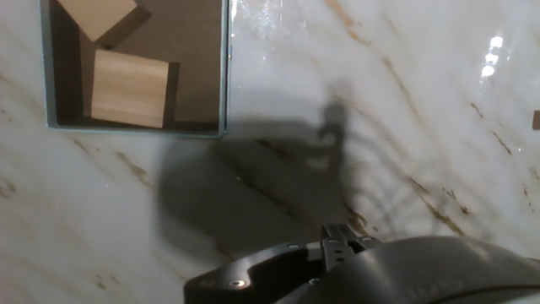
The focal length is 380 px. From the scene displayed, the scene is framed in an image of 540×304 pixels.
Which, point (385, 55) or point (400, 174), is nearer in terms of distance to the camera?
point (385, 55)

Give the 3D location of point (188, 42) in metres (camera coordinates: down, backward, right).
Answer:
(-0.110, -0.380, -0.086)

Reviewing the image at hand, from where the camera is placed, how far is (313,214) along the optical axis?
1.442ft

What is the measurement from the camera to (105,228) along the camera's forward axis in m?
0.423

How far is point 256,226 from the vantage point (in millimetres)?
437

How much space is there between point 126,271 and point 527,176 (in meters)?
0.479

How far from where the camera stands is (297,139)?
417mm

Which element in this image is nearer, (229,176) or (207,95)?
(207,95)

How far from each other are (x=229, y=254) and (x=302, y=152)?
146mm

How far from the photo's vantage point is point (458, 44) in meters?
0.406

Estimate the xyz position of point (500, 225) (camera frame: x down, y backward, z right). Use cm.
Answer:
(8.7, -46.2, 27.2)

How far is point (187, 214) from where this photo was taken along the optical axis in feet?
1.401

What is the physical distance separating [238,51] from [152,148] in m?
0.136

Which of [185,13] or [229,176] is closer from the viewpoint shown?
[185,13]

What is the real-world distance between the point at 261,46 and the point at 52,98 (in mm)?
196

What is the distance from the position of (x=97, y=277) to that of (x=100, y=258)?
0.94 inches

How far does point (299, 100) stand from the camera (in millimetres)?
407

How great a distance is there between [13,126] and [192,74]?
189 mm

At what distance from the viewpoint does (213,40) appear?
38.1cm

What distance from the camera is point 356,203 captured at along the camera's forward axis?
440mm

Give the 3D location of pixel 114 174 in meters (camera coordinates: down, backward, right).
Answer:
(0.022, -0.409, -0.172)
